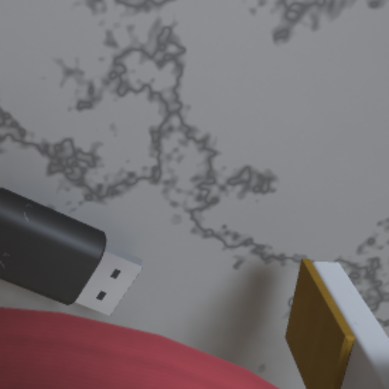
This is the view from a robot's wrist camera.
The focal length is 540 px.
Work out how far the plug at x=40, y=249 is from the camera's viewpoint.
100 mm
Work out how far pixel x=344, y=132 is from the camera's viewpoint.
109 mm
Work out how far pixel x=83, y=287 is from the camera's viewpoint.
106 mm
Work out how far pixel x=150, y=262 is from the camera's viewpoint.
116 mm
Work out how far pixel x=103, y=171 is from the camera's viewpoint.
104 mm
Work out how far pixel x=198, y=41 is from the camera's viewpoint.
96 mm
